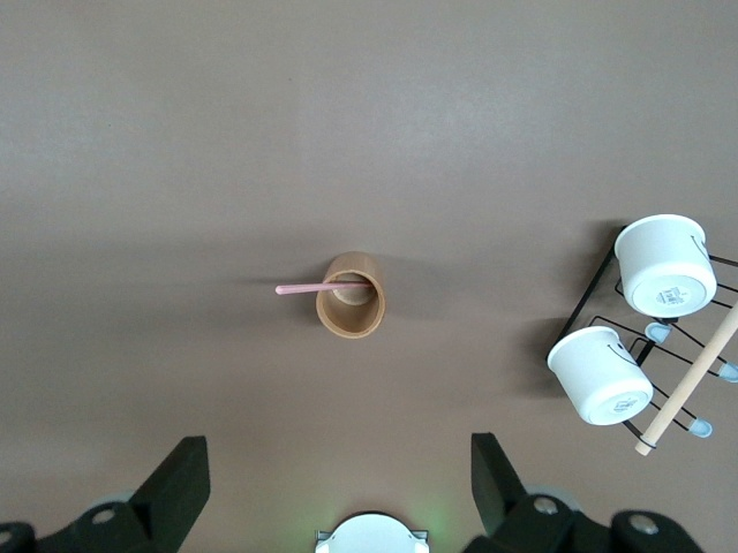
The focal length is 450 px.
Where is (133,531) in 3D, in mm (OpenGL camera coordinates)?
(-52, -56, -97)

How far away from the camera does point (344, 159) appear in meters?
0.593

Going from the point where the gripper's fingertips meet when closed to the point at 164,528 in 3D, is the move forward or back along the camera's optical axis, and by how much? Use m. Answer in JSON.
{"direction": "back", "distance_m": 0.047}

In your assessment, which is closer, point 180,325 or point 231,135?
point 231,135

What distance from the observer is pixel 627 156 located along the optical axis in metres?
0.591

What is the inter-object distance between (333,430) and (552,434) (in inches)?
13.51

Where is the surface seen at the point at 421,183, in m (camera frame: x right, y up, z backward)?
(0.067, 0.127, -0.601)

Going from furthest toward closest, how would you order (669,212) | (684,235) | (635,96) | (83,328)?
(83,328)
(669,212)
(635,96)
(684,235)

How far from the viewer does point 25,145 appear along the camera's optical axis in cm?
58.6

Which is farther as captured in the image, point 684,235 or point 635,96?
point 635,96

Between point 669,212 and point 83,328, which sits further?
point 83,328

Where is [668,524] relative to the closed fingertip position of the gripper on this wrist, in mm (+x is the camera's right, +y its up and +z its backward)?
(74, 7, 70)

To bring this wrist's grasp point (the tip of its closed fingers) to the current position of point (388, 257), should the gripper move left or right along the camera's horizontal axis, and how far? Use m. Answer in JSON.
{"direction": "right", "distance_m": 0.034}

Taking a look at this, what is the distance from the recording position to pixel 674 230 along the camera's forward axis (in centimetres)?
49.9

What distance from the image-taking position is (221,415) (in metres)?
0.687

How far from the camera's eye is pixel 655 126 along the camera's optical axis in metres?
0.582

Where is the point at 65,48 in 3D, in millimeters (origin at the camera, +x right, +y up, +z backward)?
(-386, 290, -557)

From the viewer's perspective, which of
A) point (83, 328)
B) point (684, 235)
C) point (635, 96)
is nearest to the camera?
point (684, 235)

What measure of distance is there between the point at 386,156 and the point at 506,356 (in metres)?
0.340

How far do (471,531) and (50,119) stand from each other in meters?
0.881

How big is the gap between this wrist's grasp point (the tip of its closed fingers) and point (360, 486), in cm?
62.3

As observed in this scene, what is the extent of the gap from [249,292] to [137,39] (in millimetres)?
351

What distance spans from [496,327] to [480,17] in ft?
1.351

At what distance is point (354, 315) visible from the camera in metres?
0.563

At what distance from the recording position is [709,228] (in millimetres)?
615

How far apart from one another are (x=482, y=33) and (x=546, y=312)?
38.5 centimetres

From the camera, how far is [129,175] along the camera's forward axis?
597 mm
